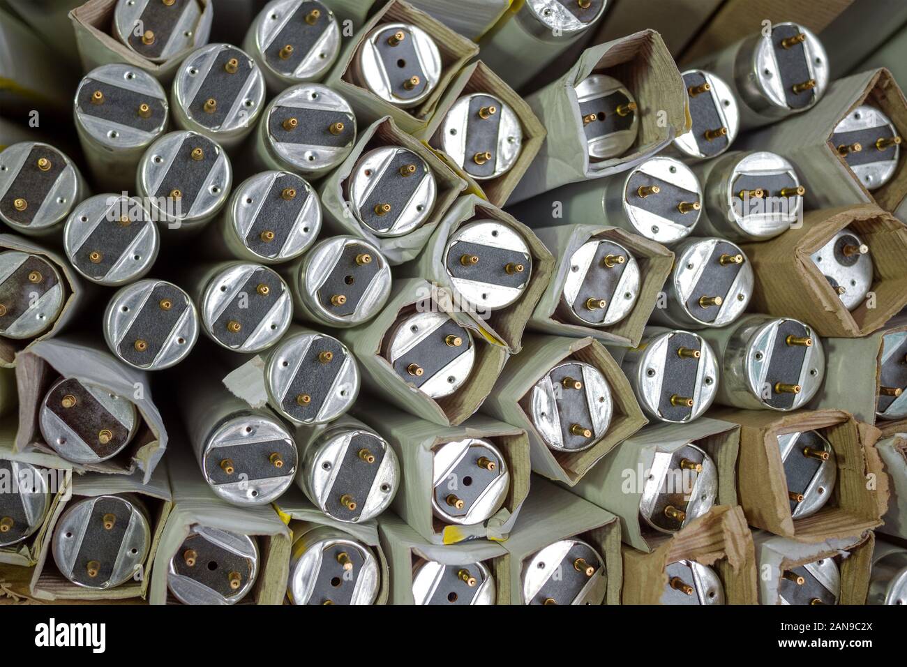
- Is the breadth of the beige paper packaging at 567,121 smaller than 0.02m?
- no
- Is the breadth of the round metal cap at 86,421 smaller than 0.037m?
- yes
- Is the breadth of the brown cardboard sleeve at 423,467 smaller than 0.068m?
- yes
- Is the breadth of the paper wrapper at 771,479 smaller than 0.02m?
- no
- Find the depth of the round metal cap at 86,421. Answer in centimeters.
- 26.8cm
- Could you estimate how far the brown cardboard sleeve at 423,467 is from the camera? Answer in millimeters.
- 276mm
